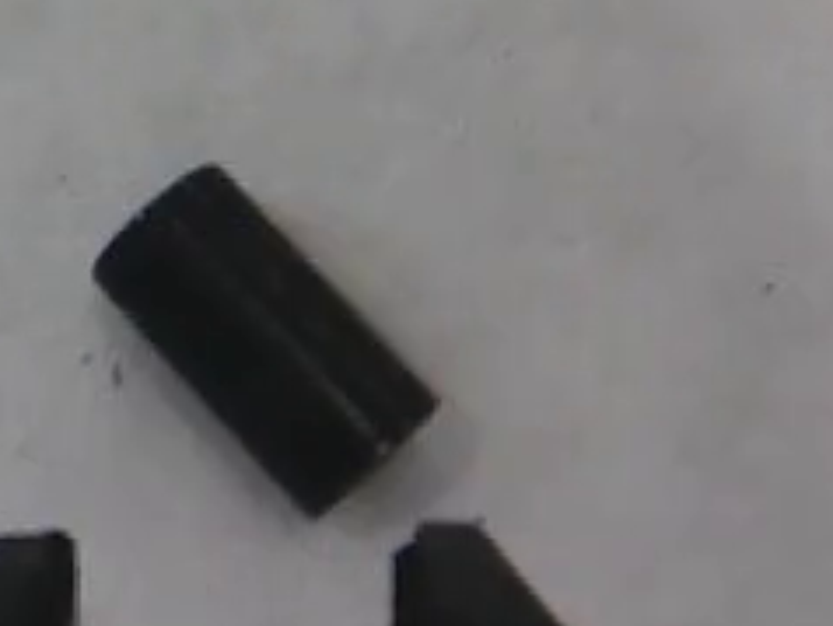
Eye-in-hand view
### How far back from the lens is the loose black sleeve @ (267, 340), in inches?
6 in

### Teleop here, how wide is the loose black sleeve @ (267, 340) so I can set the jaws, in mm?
18 mm

